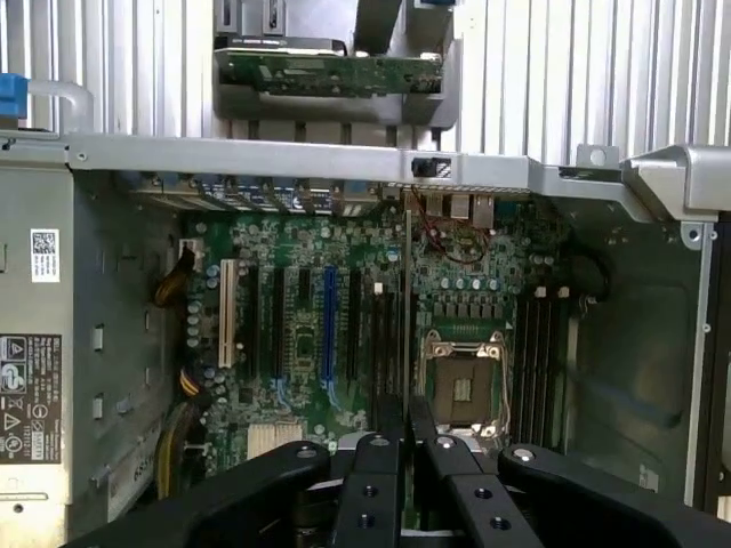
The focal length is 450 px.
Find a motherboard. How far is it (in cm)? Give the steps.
Location: (308, 305)
Edge pixels: (184, 345), (515, 317)
Size in pixels = sqrt((515 - 184)^2 + (345 - 317)^2) = 332 px
Actual size ≈ 27.6 cm
Depth = focal length * actual size / size in pixels = 450 * 27.6 / 332 = 37.4 cm
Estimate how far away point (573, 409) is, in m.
0.383
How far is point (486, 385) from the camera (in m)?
0.387
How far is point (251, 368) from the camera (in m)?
0.364
